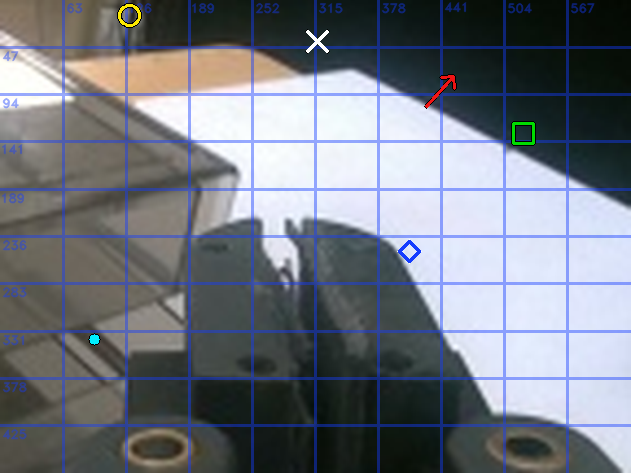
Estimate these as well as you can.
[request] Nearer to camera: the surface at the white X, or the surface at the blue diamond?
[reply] the surface at the blue diamond
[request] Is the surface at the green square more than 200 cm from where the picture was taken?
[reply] no
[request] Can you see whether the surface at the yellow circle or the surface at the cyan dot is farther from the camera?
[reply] the surface at the yellow circle
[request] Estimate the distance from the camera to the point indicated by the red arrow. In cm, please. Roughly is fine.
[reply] approx. 116 cm
